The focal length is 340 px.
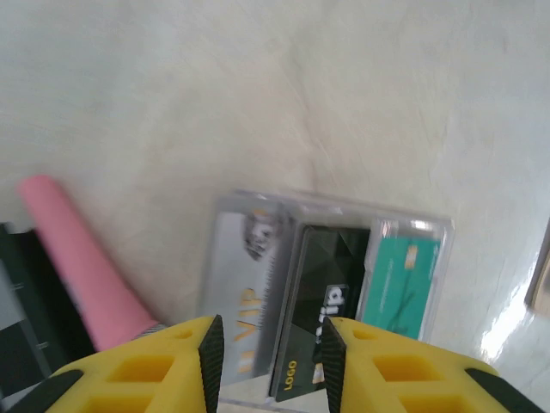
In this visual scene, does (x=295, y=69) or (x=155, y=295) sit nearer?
(x=295, y=69)

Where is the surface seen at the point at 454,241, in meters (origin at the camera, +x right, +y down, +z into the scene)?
(0.107, 0.020, 0.195)

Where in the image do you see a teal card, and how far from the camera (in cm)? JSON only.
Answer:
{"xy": [400, 284], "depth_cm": 17.0}

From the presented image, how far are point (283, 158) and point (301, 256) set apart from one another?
0.078 metres

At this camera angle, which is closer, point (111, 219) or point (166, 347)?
point (166, 347)

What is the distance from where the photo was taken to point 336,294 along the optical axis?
0.169 metres

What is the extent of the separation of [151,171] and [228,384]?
0.462ft

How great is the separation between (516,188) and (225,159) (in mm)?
171

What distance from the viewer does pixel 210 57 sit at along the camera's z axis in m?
0.215

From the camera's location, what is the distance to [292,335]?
15.8 centimetres

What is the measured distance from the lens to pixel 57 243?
0.704 feet

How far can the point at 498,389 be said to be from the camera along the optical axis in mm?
57

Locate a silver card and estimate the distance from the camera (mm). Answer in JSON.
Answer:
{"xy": [245, 284], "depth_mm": 159}

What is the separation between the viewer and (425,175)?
195mm

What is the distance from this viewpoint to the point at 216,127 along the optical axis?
0.713ft

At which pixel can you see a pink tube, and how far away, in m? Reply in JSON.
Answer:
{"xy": [77, 249], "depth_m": 0.215}

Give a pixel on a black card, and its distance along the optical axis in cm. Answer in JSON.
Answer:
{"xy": [331, 292], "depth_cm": 16.7}

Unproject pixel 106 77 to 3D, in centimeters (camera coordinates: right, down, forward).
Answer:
(-11.3, -8.9, 23.0)

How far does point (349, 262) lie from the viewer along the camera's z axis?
0.170m

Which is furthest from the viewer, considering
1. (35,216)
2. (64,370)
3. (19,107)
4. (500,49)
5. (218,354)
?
(19,107)

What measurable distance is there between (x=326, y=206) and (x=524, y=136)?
11.5cm
